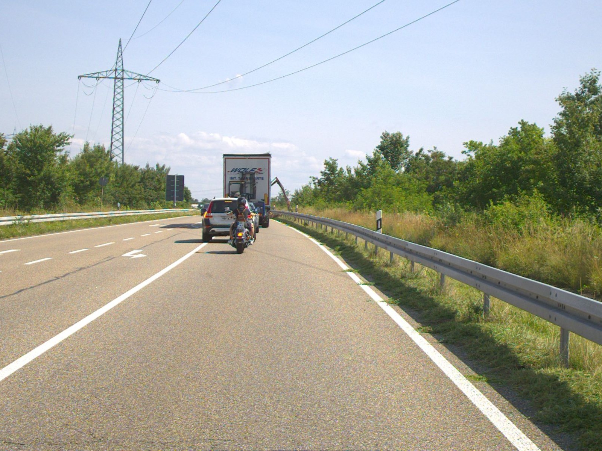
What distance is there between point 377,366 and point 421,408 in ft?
6.83

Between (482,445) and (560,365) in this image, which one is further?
(560,365)

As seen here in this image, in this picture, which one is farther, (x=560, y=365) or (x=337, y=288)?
(x=337, y=288)

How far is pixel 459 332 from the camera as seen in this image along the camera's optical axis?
540 inches

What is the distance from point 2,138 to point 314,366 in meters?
69.0

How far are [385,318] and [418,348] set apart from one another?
9.82 ft

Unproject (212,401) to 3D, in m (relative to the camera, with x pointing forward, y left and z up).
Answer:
(9.44, 0.65, -1.28)

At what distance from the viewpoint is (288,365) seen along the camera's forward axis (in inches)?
451

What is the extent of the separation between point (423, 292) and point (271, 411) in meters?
9.56

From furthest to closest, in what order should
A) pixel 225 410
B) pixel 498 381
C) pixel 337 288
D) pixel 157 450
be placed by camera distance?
pixel 337 288, pixel 498 381, pixel 225 410, pixel 157 450

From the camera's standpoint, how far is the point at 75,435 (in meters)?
8.06

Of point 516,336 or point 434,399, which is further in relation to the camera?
point 516,336

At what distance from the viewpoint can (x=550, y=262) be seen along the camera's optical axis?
2772 centimetres

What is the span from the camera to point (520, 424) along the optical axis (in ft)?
28.1

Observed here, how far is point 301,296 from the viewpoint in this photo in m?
19.2

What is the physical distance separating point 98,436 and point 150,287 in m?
13.0

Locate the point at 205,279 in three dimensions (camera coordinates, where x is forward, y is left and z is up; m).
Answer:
(22.91, 1.69, -0.96)

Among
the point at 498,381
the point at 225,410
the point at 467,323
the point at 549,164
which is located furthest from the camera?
the point at 549,164

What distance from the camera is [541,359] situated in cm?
1118

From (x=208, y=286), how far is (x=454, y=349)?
352 inches

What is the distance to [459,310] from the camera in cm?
1563

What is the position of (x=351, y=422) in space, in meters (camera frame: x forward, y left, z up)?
(8.59, -0.34, -1.31)

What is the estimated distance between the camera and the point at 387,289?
802 inches
